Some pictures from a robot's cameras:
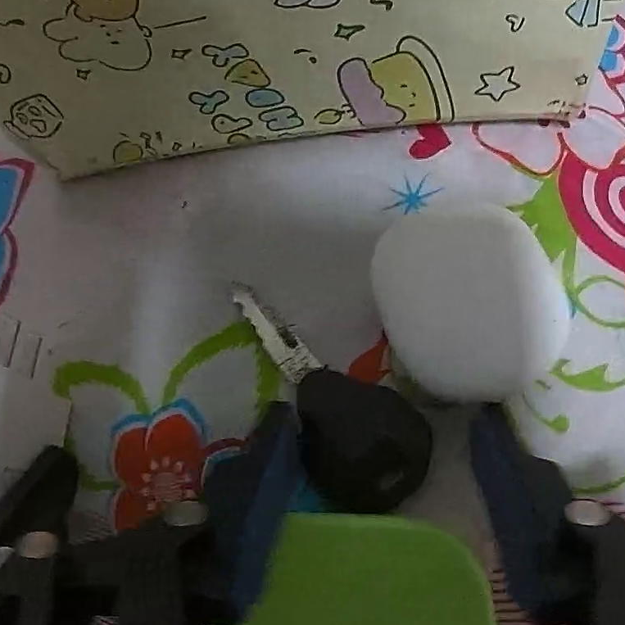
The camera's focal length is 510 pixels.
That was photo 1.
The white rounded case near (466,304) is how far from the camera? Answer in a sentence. I'd say 11.7 centimetres.
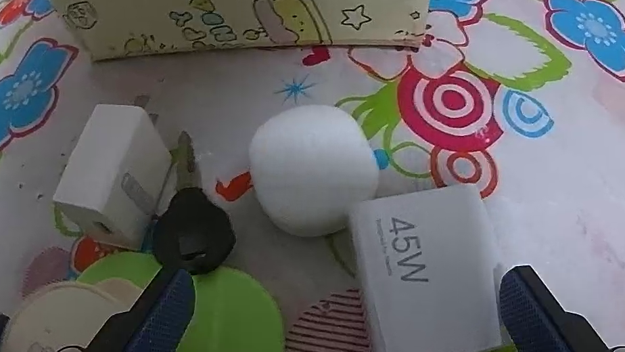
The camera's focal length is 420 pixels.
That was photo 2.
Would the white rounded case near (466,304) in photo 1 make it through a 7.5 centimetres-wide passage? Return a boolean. True
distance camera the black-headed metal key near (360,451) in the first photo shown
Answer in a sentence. It's 11.2 centimetres away.
